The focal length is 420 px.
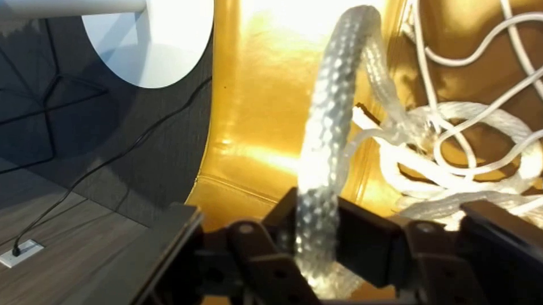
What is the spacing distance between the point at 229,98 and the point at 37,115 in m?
1.73

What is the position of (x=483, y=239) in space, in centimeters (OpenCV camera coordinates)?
(6.0, 2.5, 12.4)

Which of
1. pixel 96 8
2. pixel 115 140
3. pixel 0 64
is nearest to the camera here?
pixel 96 8

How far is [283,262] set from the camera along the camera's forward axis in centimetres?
10.1

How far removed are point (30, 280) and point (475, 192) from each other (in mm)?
1502

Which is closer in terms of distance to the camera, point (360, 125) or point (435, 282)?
point (435, 282)

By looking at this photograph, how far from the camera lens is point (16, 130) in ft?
6.67

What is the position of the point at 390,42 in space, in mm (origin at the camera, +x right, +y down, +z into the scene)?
(125, -116, 460)

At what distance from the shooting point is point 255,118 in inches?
21.66

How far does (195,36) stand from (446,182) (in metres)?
1.09

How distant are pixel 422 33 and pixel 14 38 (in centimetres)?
196.8

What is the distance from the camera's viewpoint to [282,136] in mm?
544

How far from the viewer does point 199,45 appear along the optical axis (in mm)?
1376

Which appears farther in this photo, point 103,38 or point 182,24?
point 103,38

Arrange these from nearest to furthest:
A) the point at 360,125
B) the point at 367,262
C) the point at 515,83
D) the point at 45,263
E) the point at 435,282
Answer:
the point at 435,282
the point at 367,262
the point at 515,83
the point at 360,125
the point at 45,263

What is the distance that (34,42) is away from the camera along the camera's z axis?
1.78 m

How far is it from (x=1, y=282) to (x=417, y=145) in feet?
4.98

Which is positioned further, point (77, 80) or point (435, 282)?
point (77, 80)

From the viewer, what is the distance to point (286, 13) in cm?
49.3

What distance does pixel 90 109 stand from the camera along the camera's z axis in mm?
1733

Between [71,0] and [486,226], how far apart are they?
1.34 meters

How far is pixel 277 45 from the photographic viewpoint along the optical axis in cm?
50.8

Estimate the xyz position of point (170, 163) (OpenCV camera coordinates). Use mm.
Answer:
(-400, 43, 1616)
